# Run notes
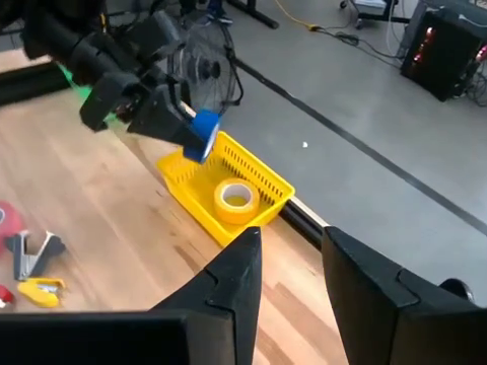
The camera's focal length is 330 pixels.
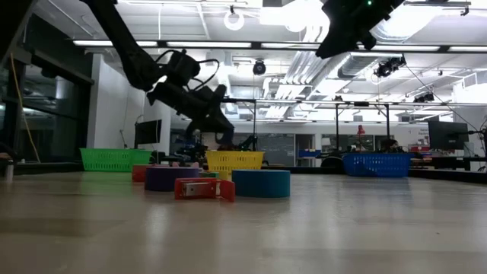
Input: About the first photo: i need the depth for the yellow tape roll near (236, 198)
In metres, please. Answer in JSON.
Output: {"result_m": 0.456}
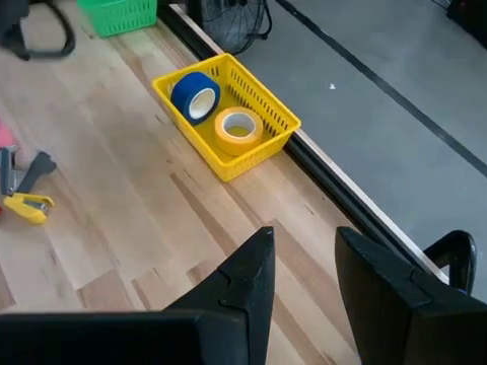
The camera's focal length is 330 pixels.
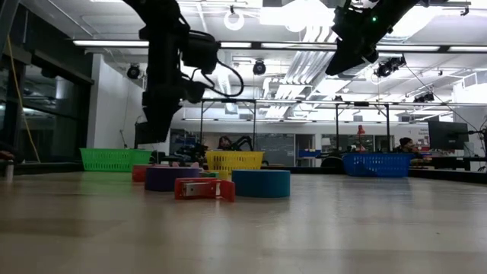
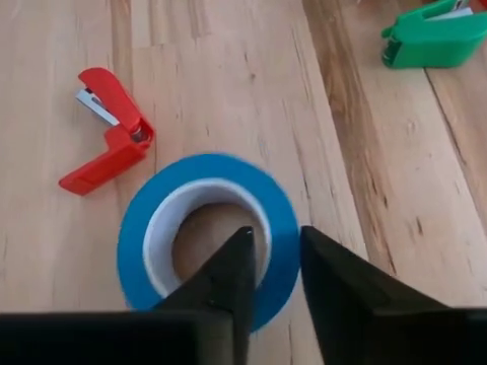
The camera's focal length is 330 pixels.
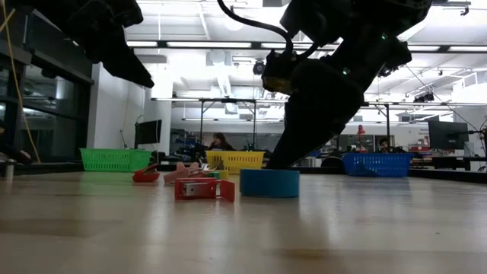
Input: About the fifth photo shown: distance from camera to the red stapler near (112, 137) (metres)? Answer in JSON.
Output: {"result_m": 0.118}
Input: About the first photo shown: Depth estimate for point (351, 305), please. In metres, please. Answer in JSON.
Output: {"result_m": 0.077}
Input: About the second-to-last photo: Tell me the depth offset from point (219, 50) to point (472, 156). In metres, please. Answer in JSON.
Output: {"result_m": -0.020}
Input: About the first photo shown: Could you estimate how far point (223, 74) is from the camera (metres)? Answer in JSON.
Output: {"result_m": 1.843}
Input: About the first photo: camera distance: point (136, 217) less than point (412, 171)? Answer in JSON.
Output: {"result": true}
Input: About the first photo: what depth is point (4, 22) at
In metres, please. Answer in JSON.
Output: {"result_m": 0.313}
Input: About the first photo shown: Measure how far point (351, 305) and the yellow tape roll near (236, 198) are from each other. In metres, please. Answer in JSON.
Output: {"result_m": 0.381}
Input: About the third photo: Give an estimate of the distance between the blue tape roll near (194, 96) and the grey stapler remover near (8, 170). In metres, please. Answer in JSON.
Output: {"result_m": 0.209}
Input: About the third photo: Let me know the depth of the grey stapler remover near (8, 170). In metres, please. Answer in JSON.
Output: {"result_m": 0.368}
